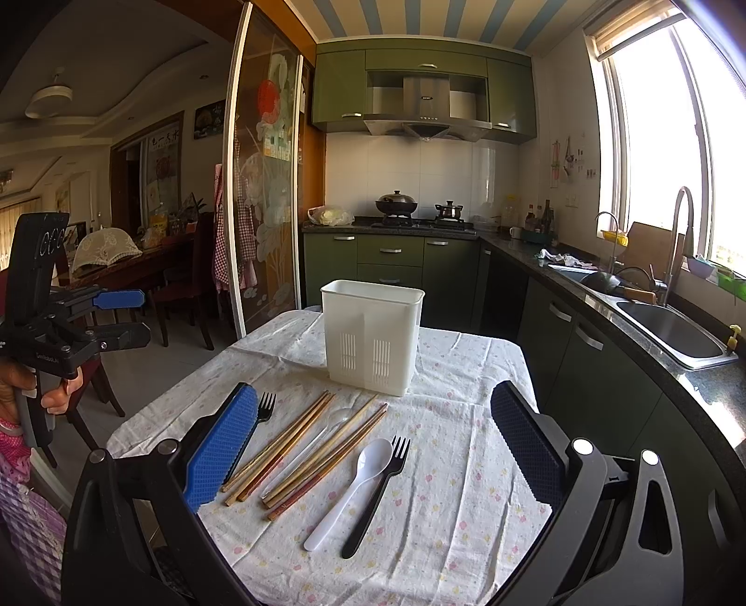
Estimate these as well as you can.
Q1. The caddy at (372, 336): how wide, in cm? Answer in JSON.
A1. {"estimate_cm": 14.0}

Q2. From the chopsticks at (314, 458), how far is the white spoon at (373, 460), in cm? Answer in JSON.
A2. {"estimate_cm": 6.9}

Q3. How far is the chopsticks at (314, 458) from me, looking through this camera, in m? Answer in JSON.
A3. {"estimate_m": 0.305}

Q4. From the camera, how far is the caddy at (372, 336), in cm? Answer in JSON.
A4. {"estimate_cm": 40.1}

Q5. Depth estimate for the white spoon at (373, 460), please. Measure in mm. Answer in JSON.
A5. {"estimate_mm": 308}

